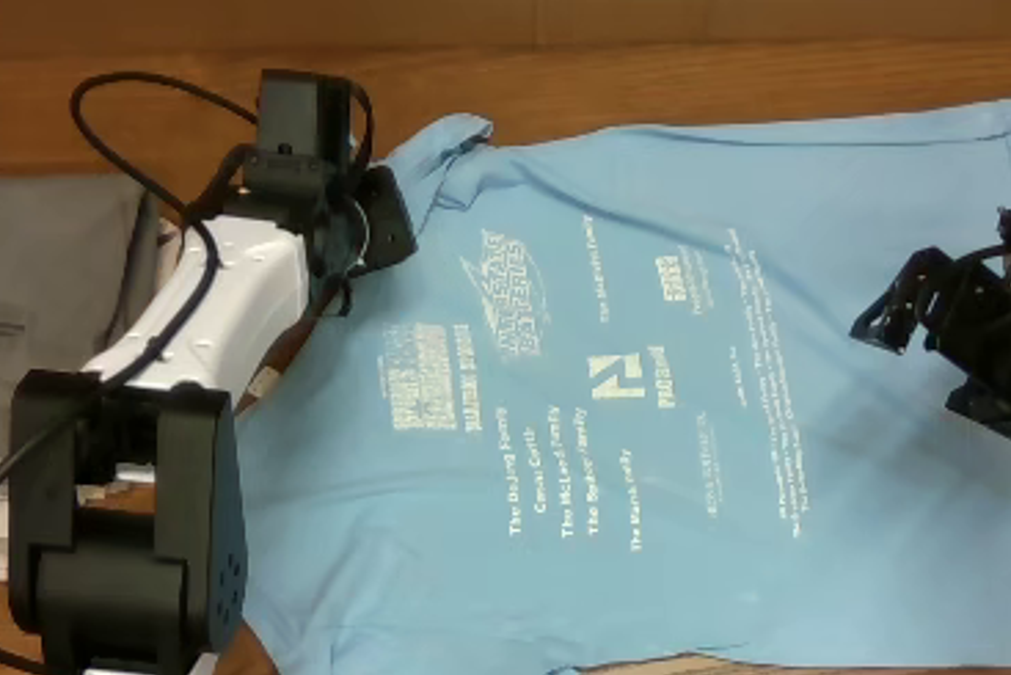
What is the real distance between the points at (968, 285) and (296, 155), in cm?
42.0
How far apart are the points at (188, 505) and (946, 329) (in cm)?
47.0
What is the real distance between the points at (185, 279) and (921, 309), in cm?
44.4
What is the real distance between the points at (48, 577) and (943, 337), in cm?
52.6
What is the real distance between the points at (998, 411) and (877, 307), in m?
0.104
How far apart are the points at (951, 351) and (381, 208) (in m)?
0.399
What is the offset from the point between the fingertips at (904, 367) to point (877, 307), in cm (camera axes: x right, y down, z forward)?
-3.1, -3.6, -4.3
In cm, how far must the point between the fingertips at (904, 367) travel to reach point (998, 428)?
7.7
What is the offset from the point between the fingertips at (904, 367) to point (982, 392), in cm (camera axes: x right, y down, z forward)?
2.3, 2.3, -8.5
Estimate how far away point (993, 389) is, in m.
0.779
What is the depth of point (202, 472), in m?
0.543
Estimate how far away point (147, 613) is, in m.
0.557
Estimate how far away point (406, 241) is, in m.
0.893
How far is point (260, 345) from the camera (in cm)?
66.4
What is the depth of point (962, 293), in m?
0.774
